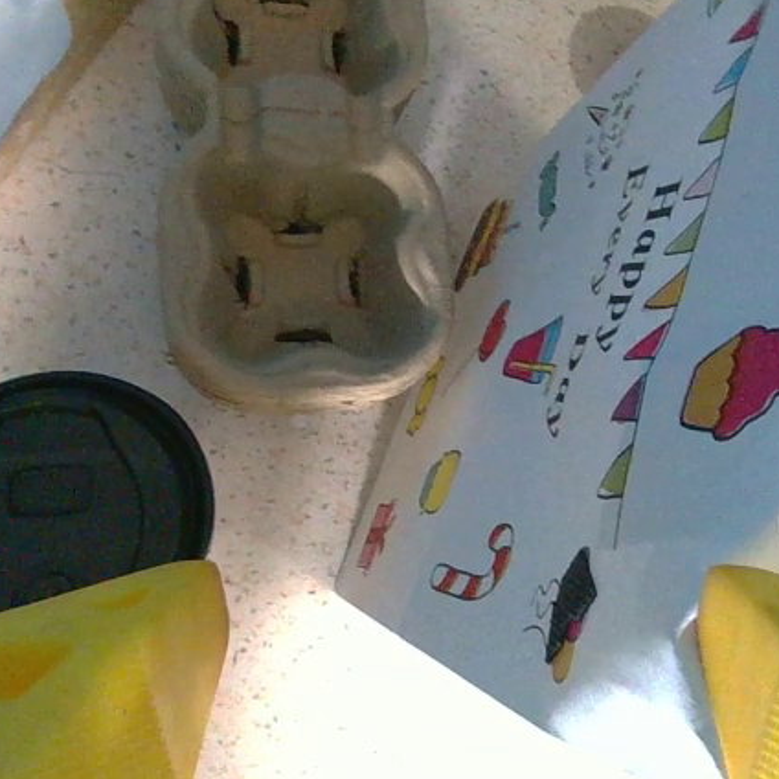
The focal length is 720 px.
how far till the fingertips are even with the grey moulded-pulp cup carrier
Use mm. A rough figure will do. Write numbers in words. Two hundred nine millimetres.
Is the grey moulded-pulp cup carrier sitting left or right of the fingertips? Left.
